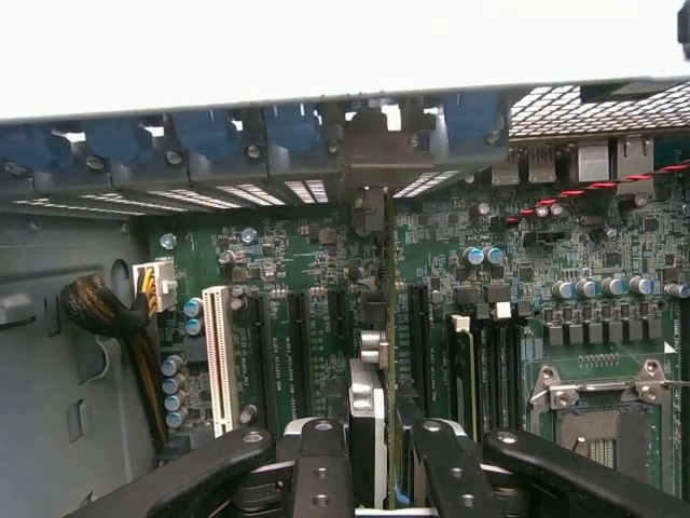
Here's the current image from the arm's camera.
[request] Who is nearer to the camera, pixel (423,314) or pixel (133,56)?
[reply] pixel (133,56)
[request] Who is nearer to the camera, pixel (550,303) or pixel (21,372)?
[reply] pixel (21,372)
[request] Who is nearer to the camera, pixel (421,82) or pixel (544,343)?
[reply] pixel (421,82)
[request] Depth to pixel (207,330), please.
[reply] 8.1 in
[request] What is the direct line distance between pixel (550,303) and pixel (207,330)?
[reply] 6.9 in
